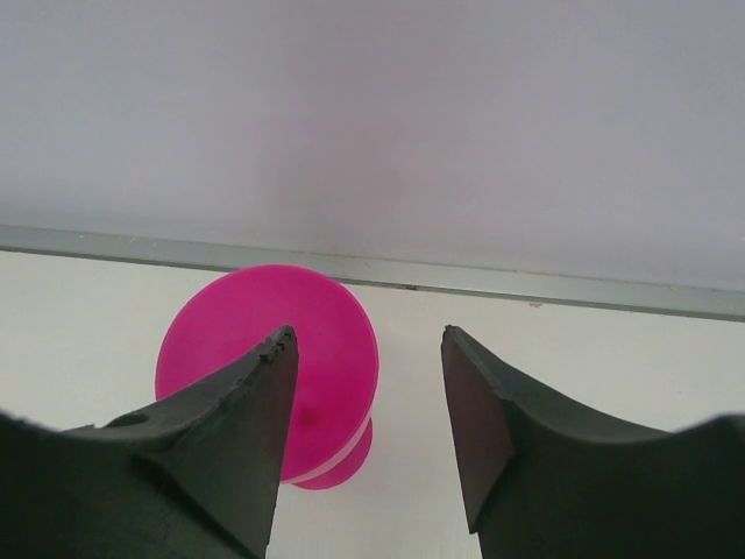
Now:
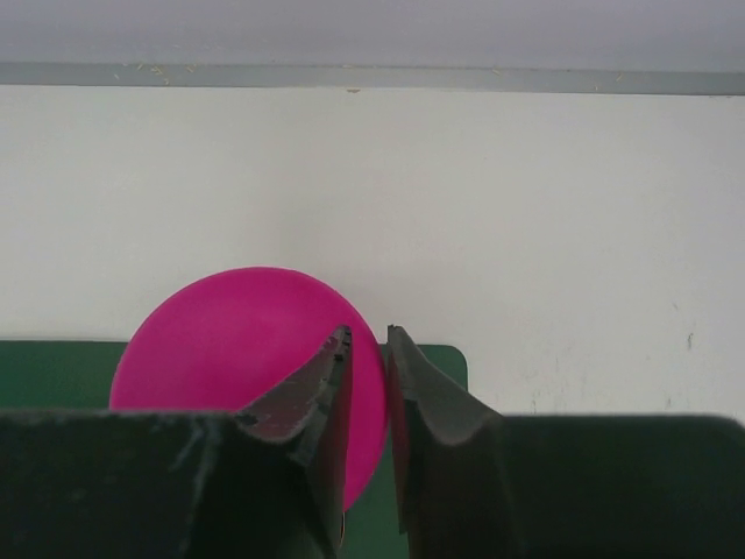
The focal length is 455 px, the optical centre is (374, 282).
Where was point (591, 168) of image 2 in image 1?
out of view
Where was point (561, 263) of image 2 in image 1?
out of view
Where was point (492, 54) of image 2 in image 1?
[676, 276]
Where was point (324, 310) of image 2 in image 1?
moved
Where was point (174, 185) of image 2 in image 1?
hidden
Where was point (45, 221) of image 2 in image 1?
hidden
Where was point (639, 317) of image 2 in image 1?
out of view
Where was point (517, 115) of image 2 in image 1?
[710, 346]
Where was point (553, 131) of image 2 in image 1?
out of view
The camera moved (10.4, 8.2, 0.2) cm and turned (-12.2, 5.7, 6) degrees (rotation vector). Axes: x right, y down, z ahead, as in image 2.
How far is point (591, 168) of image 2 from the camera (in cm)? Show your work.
In image 1: out of view, so can't triangulate
Depth by eye ≈ 35.2 cm
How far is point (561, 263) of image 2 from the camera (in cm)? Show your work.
In image 1: out of view, so can't triangulate
Depth by eye ≈ 32.9 cm
